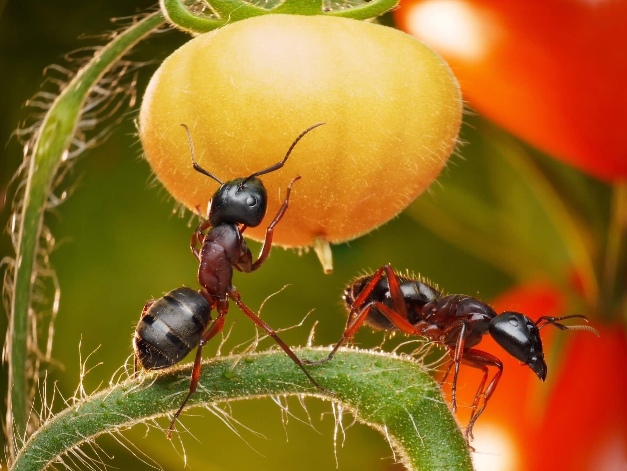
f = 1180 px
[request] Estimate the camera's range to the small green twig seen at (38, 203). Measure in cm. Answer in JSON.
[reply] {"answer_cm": 5.2}
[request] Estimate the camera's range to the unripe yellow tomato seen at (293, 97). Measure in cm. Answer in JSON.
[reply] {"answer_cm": 4.7}
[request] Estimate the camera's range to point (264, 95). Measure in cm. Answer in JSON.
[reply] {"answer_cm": 4.7}
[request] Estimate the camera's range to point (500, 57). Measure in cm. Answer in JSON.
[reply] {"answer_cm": 6.5}
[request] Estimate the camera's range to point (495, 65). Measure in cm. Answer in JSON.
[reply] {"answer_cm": 6.5}
